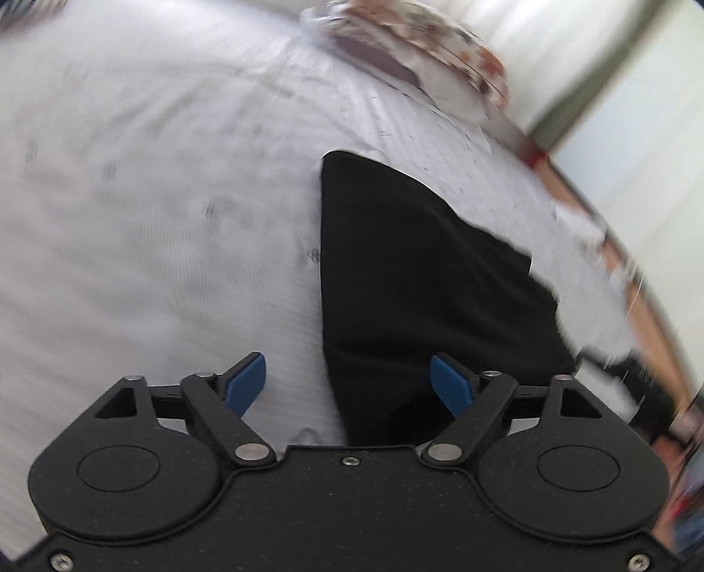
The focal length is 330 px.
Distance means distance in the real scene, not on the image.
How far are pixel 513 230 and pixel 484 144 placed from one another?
646 millimetres

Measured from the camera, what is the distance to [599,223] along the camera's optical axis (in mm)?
1137

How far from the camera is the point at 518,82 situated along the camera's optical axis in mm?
1316

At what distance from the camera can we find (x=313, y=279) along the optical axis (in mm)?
223

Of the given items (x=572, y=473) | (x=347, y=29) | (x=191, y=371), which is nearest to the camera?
(x=572, y=473)

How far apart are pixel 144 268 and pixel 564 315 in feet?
1.967

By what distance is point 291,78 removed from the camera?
1.588ft

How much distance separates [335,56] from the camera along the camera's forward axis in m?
0.824

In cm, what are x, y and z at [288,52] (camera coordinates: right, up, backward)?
(-14.6, 51.1, -61.3)

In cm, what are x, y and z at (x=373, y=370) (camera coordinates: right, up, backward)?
(1.2, -5.2, -17.8)

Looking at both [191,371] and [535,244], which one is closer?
[191,371]

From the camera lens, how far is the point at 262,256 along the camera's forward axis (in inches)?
8.29

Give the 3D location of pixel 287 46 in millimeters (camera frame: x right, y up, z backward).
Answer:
(-160, 565, -651)

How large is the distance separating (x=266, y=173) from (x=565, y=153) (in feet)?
5.661

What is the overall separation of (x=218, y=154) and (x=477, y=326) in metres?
0.258

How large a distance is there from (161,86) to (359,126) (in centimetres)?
30.5

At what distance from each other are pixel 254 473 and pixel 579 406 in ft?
0.289

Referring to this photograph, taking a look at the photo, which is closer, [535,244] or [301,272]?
[301,272]

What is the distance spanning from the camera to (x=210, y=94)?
30.9cm

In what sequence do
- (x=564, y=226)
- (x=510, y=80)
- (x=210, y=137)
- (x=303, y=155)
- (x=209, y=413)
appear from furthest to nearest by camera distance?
(x=510, y=80)
(x=564, y=226)
(x=303, y=155)
(x=210, y=137)
(x=209, y=413)

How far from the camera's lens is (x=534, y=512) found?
1.51 inches

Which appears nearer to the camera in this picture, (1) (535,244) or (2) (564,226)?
(1) (535,244)

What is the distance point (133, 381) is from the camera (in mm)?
82
